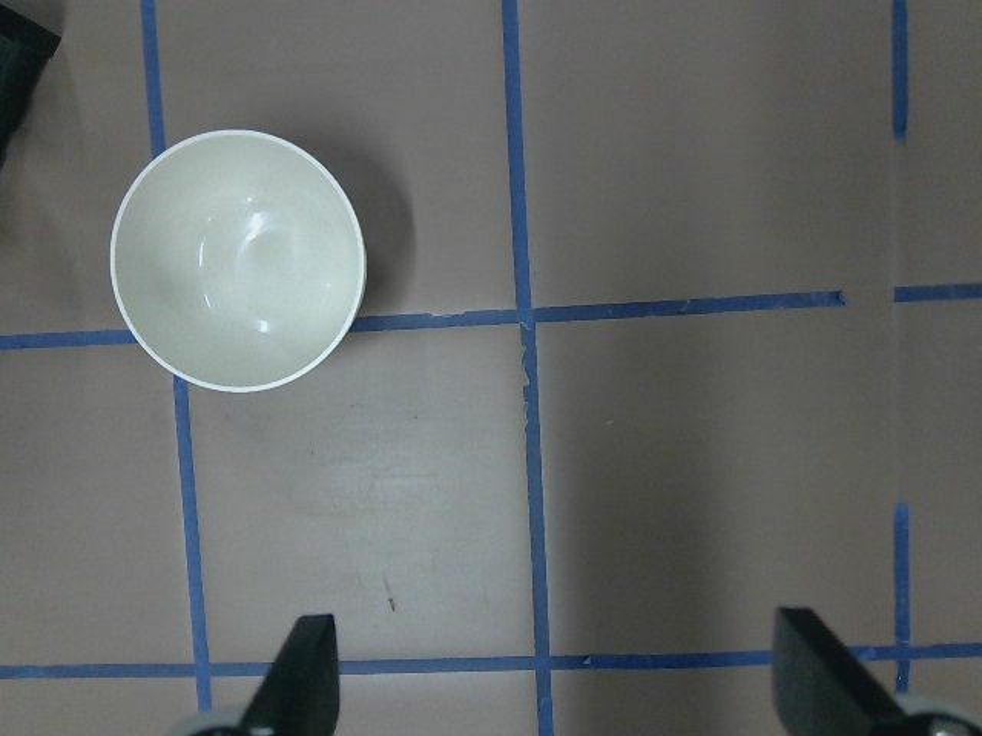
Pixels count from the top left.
fingertips—the upright bowl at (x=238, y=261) distance? Round it.
around 39 centimetres

